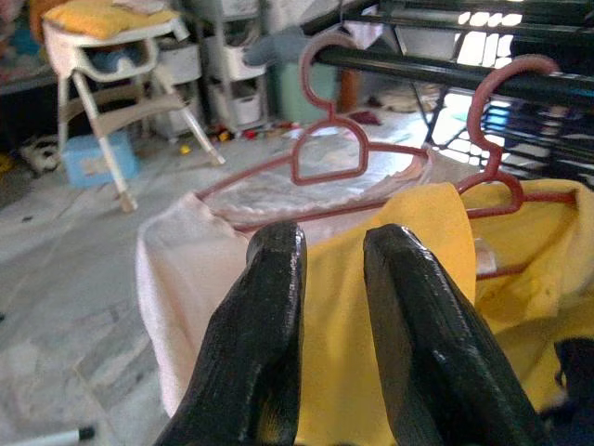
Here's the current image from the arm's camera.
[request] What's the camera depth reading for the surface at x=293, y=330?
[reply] about 6.2 cm
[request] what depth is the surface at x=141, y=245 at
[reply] about 36.0 cm
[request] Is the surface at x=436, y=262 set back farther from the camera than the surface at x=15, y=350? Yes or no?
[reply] no
